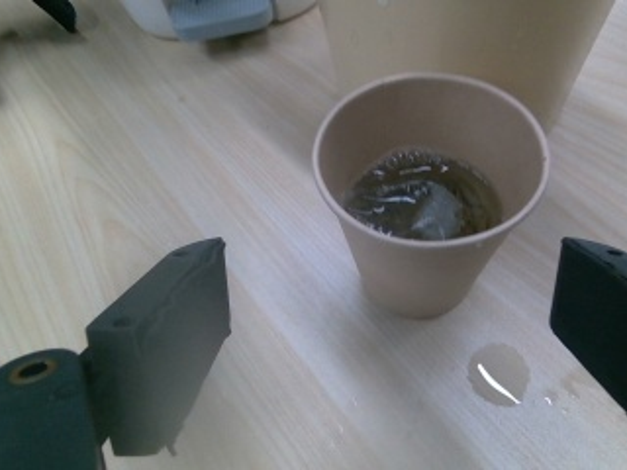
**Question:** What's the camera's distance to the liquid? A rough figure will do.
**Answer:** 170 millimetres

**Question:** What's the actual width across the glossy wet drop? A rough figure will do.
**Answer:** 25 millimetres

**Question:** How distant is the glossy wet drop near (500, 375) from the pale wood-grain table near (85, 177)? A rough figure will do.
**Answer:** 254 millimetres

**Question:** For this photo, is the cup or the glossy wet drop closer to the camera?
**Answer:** the cup

